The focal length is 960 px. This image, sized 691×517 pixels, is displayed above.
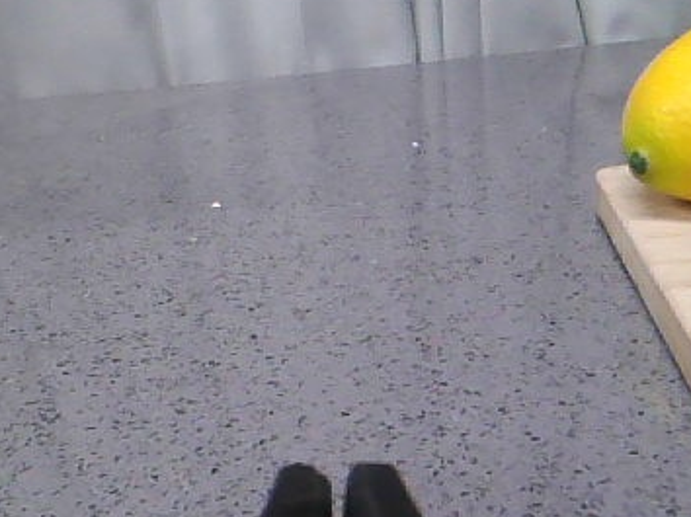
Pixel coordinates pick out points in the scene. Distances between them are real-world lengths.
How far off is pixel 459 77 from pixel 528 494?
46.3 cm

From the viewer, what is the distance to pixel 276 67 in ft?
2.428

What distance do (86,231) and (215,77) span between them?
1.009ft

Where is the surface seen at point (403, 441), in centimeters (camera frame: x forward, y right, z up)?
(28.2, 1.7, -5.4)

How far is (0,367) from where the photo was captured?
0.349 meters

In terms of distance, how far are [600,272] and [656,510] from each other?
0.141 meters

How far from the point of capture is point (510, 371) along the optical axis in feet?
1.023

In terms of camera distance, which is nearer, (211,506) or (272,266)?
(211,506)

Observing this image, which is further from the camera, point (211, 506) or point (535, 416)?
point (535, 416)

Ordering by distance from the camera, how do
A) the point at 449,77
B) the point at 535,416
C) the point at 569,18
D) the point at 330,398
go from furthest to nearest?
the point at 569,18, the point at 449,77, the point at 330,398, the point at 535,416

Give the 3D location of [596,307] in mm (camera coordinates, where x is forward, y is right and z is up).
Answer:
(346, 90, -17)

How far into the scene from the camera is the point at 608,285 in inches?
14.22

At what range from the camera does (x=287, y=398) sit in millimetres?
309

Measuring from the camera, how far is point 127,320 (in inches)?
14.73

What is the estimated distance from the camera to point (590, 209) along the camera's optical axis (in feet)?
1.415

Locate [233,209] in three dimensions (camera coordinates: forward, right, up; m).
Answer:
(0.477, -0.056, 0.024)

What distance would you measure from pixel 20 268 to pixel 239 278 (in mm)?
108

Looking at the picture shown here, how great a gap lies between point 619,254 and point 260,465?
182 millimetres

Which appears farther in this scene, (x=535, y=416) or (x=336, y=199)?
(x=336, y=199)

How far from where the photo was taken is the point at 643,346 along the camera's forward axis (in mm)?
317

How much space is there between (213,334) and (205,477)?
0.286ft

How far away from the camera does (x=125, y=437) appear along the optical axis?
0.978 ft

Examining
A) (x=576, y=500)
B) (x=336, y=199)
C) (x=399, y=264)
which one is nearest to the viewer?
(x=576, y=500)
